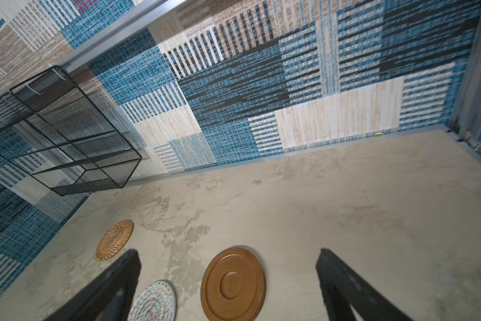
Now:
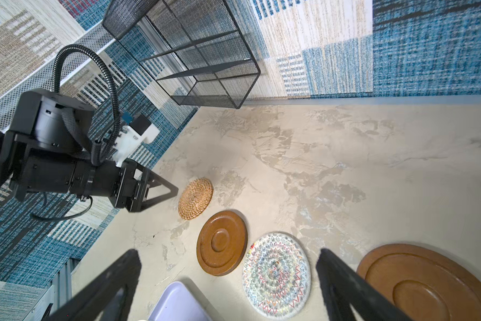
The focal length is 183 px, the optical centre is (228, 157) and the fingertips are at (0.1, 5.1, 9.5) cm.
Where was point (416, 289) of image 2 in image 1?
[230, 275]
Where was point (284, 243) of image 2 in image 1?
[157, 289]
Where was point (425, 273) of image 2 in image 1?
[233, 263]
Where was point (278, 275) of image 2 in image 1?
[151, 319]
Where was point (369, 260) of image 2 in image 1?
[208, 269]
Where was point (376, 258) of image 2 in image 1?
[212, 266]
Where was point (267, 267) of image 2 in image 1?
[142, 319]
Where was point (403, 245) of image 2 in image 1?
[225, 251]
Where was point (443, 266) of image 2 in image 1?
[240, 253]
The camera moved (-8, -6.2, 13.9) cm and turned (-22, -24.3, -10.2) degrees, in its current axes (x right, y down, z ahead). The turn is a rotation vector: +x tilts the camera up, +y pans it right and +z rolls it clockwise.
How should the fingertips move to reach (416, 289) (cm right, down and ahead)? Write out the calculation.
In image 1: (230, 275)
Lens distortion: small
With the camera's turn undone = (230, 275) rotated by (22, 24.3, 10.2) degrees = (292, 202)
Parallax in x = 292 − 416 = -124 px
Pixels from centre = 292 − 228 = 64 px
Depth = (focal length × move right − pixels from centre × move ahead) ÷ parallax = (183 × (-8) − 64 × 13.9) ÷ (-124) = (-1464 − 889.6) ÷ (-124) = -2353.6 ÷ (-124) = 19.0 cm
Right of the camera ≈ 19.6 cm
Down from the camera ≈ 12.7 cm
Offset = (right, down, depth) − fingertips = (19.6, 12.7, 19.0) − (0.1, 5.1, 9.5) = (19.5, 7.6, 9.5) cm
Between the fingers? no
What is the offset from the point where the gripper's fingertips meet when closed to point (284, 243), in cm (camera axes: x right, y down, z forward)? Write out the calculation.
In image 1: (157, 289)
Lens distortion: small
With the camera's turn undone = (157, 289) rotated by (22, 24.3, 10.2) degrees = (231, 191)
Parallax in x = 231 − 284 = -53 px
Pixels from centre = 231 − 228 = 3 px
Depth = (focal length × move right − pixels from centre × move ahead) ÷ parallax = (183 × (-8) − 3 × 13.9) ÷ (-53) = (-1464 − 41.7) ÷ (-53) = -1505.7 ÷ (-53) = 28.4 cm
Right of the camera ≈ 8.6 cm
Down from the camera ≈ 12.4 cm
Offset = (right, down, depth) − fingertips = (8.6, 12.4, 28.4) − (0.1, 5.1, 9.5) = (8.5, 7.3, 18.9) cm
Between the fingers? no
